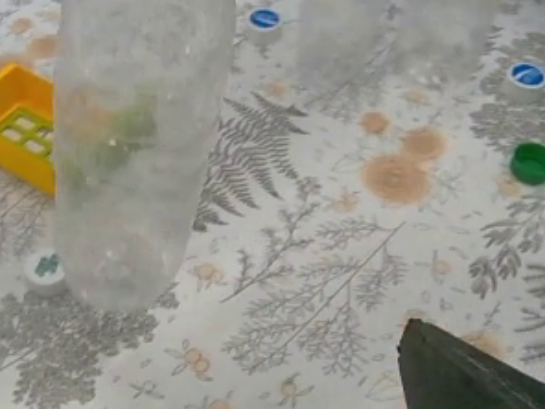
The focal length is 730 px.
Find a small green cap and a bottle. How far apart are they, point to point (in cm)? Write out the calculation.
Small green cap: at (533, 164), depth ≈ 50.5 cm
Bottle: at (144, 63), depth ≈ 24.9 cm
Gap in the image plane ≈ 25.4 cm
Depth gap = 50.5 − 24.9 = 25.6 cm
Distance = √(gap in the image plane² + depth gap²) = √(25.4² + 25.6²) = 36.1 cm
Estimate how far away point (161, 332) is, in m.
0.43
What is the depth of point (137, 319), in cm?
43.9
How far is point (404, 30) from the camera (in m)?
0.55
